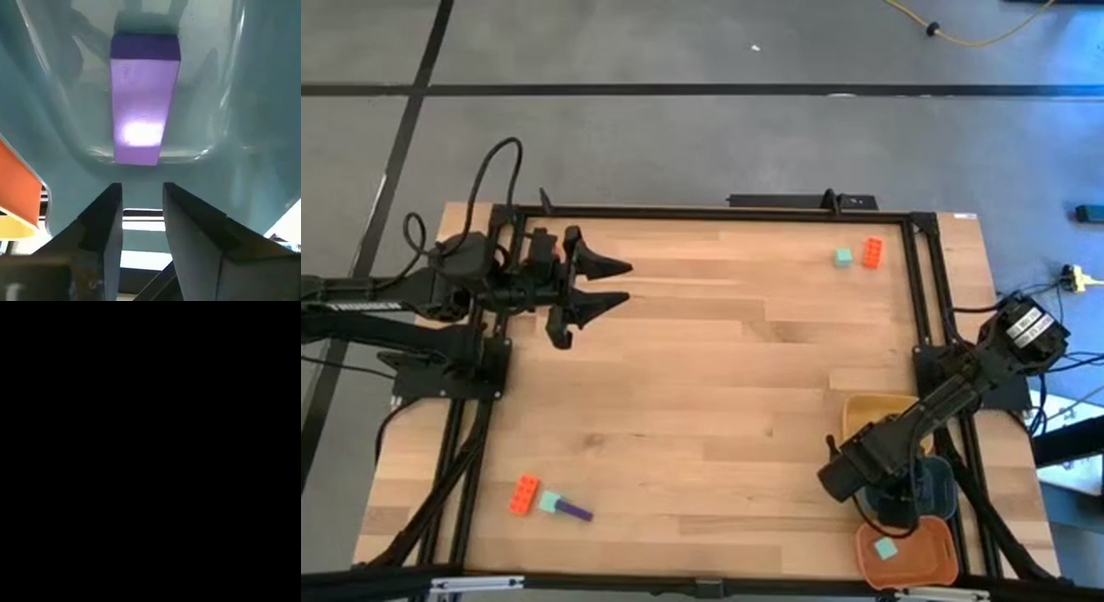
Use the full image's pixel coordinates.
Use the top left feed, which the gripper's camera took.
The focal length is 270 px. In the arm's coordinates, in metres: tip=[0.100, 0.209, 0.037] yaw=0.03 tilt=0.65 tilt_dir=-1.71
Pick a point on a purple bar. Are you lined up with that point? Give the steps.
Purple bar: pixel (143, 97)
Going straight down, the gripper lands at: (152, 133)
Gap right in the picture ≈ -0.006 m
Gap up in the picture ≈ 0.023 m
Picture right, in the arm's axes = (cos(yaw), sin(yaw)) = (cos(0.03), sin(0.03)) = (1.000, 0.030)
Picture up, in the arm's axes = (-sin(yaw), cos(yaw)) = (-0.030, 1.000)
Move = gap right · picture right + gap up · picture up = -0.006 · (1.000, 0.030) + 0.023 · (-0.030, 1.000) = (-0.007, 0.023) m
Target = tip + move = (0.100, 0.209) + (-0.007, 0.023) = (0.093, 0.232) m
Length of the move = √((-0.007)² + 0.023²) = 0.024 m
Lined up (within 0.02 m)? 0.024 ≥ 0.02, so no
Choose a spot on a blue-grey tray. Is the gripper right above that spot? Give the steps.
Blue-grey tray: pixel (64, 93)
Going straight down, the gripper lands at: (152, 133)
Gap right in the picture ≈ -0.044 m
Gap up in the picture ≈ 0.008 m
Picture right, in the arm's axes = (cos(yaw), sin(yaw)) = (cos(0.03), sin(0.03)) = (1.000, 0.030)
Picture up, in the arm's axes = (-sin(yaw), cos(yaw)) = (-0.030, 1.000)
Move = gap right · picture right + gap up · picture up = -0.044 · (1.000, 0.030) + 0.008 · (-0.030, 1.000) = (-0.044, 0.007) m
Target = tip + move = (0.100, 0.209) + (-0.044, 0.007) = (0.056, 0.216) m
Length of the move = √((-0.044)² + 0.007²) = 0.045 m
Lined up (within 0.02 m)? 0.045 ≥ 0.02, so no
